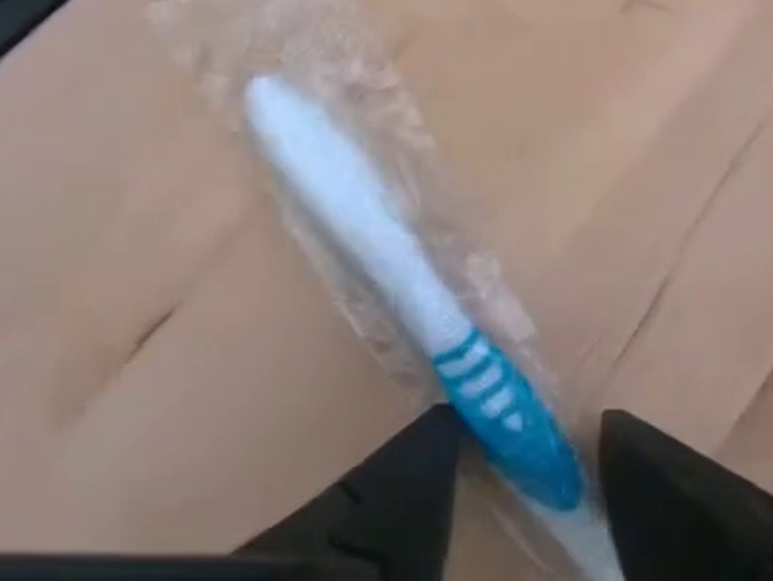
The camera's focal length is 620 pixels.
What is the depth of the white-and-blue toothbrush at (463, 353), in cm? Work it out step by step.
Real size ≈ 8.3 cm
Endpoints: (258, 78), (575, 504)
Apparent size = √((575 - 258)² + (504 - 78)²) = 531 px
Depth = focal length · real size / apparent size = 620 · 8.3 / 531 = 9.7 cm
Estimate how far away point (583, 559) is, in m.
0.096
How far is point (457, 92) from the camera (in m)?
0.104
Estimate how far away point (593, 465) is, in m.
0.100
